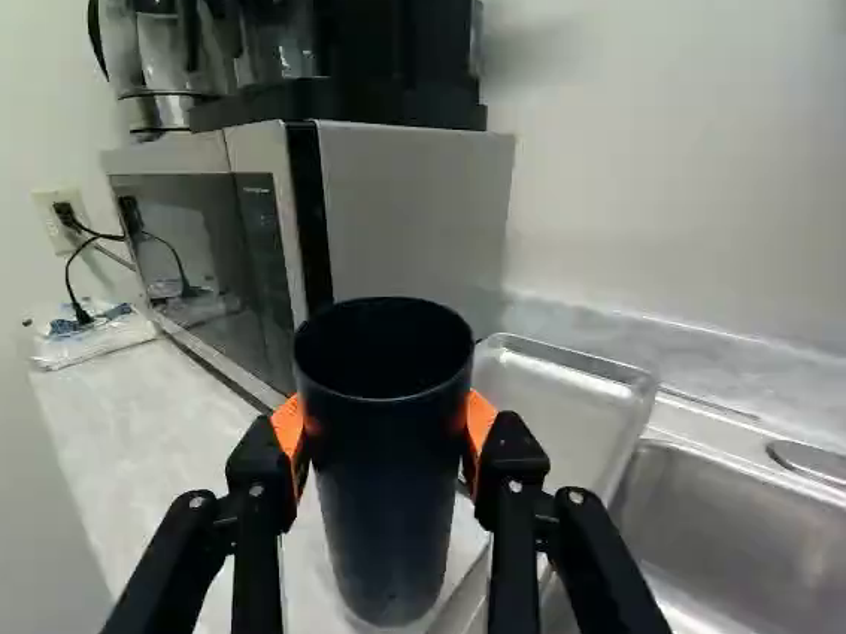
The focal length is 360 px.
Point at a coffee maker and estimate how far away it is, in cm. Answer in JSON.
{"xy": [339, 38], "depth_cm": 36.4}
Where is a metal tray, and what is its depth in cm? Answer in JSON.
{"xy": [561, 418], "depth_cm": 42.3}
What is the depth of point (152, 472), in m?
0.38
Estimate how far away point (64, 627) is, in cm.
83.4
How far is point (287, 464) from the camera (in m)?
0.13
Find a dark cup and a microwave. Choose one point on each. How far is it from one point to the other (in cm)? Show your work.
Dark cup: pixel (379, 500), depth ≈ 13.6 cm
Microwave: pixel (414, 209), depth ≈ 35.6 cm
Offset across the image ≈ 19.3 cm
Depth offset = 35.6 - 13.6 = 22.0 cm
Straight-line distance = sqrt(offset across the image^2 + depth offset^2) = sqrt(19.3^2 + 22.0^2) = 29.3 cm
